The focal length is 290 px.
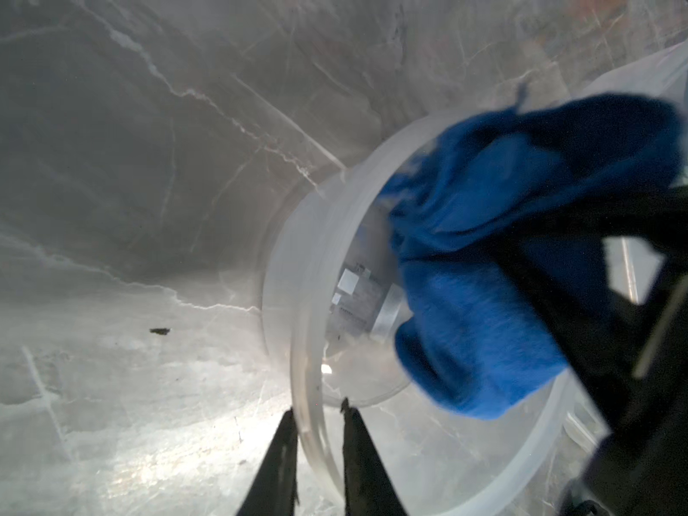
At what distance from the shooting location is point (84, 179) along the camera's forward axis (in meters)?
0.110

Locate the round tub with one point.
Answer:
(283, 286)

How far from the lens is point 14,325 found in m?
0.102

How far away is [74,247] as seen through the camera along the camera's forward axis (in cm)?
11.0

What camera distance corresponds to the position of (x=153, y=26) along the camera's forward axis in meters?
0.118

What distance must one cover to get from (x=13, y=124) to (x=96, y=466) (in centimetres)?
13.4

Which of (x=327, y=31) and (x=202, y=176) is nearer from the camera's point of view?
(x=202, y=176)

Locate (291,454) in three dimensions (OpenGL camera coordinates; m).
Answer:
(-0.014, -0.048, -0.073)

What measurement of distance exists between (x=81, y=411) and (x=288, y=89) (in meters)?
0.168

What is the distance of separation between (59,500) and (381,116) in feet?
0.771

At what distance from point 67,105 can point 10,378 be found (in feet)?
0.334

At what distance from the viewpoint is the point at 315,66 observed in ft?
0.504

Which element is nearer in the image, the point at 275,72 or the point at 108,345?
the point at 108,345

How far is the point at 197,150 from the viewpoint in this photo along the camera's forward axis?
12.9cm

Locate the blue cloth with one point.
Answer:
[484, 312]

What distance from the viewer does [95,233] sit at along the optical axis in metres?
0.113

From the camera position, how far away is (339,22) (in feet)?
0.521

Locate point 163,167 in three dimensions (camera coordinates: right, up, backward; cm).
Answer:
(-8.1, 3.7, -12.3)

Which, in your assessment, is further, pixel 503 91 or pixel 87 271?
pixel 503 91
